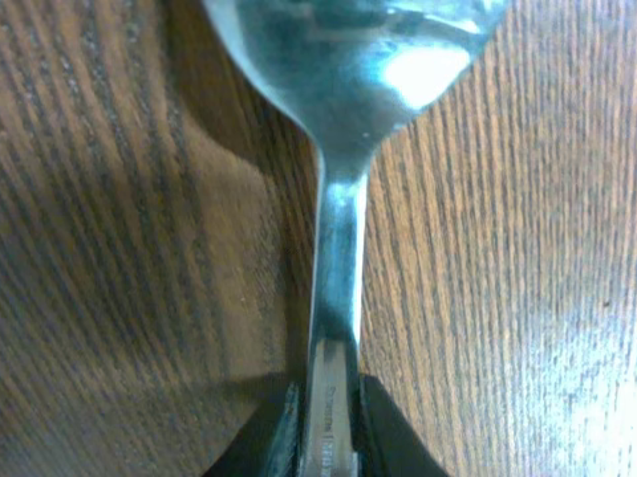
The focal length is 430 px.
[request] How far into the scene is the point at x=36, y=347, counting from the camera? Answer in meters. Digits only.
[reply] 0.091
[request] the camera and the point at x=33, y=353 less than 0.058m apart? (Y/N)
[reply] N
